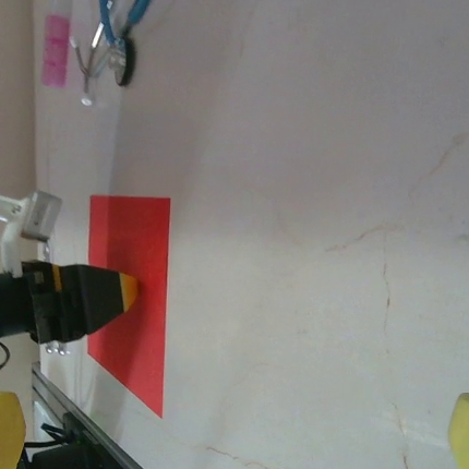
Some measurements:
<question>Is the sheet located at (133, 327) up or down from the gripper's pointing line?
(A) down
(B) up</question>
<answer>A</answer>
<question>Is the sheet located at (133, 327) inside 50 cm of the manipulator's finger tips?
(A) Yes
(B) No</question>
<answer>A</answer>
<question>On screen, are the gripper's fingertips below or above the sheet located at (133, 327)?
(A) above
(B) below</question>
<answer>B</answer>
